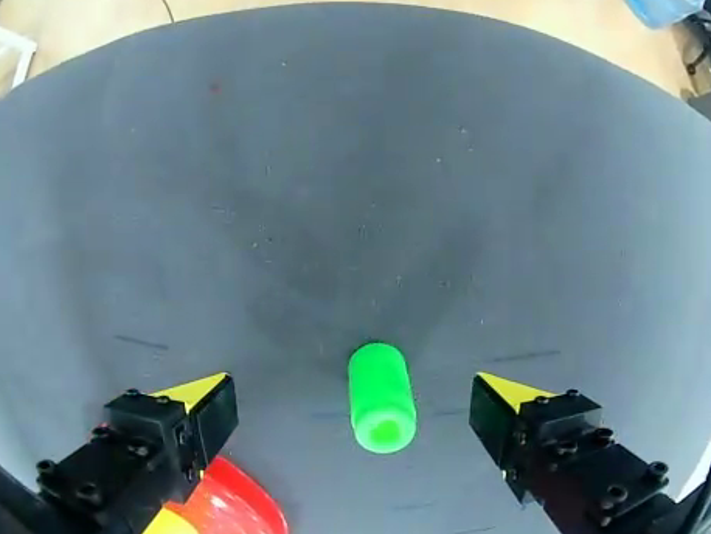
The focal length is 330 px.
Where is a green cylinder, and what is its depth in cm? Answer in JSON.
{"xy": [381, 399], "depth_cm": 11.1}
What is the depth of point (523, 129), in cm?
14.2
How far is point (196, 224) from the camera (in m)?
0.146
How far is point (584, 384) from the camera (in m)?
0.164
